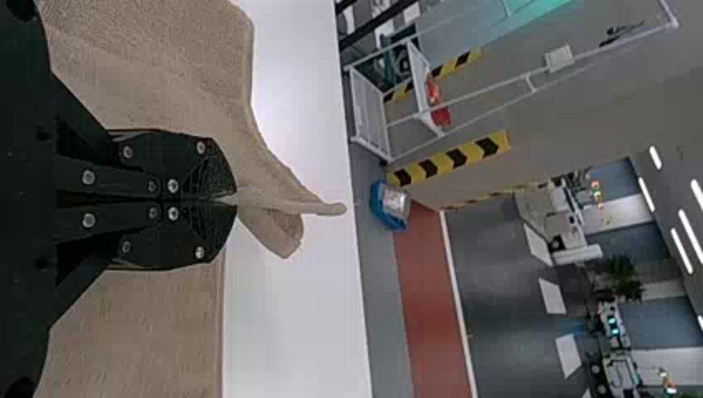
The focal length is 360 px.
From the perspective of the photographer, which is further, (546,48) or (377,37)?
(377,37)

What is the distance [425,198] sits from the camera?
2.637 metres

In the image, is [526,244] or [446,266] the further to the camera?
[526,244]

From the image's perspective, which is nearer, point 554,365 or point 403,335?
point 403,335

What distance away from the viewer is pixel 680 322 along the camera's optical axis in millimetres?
9992

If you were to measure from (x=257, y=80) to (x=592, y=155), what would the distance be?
2.387 meters

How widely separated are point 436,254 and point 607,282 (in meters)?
11.070

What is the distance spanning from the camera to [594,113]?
178.5 centimetres

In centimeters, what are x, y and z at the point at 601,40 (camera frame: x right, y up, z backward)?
(124.6, 80.1, -181.9)

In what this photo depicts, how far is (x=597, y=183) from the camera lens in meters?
10.630

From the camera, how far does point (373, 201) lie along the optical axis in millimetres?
2149

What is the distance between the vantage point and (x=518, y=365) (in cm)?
363.7

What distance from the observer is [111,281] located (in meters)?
0.245

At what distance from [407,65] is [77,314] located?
2.676 meters

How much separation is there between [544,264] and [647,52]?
225.43 inches

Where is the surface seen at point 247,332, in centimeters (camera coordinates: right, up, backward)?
(-9.9, -12.3, -32.6)

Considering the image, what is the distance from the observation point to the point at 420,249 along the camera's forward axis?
261.9 centimetres
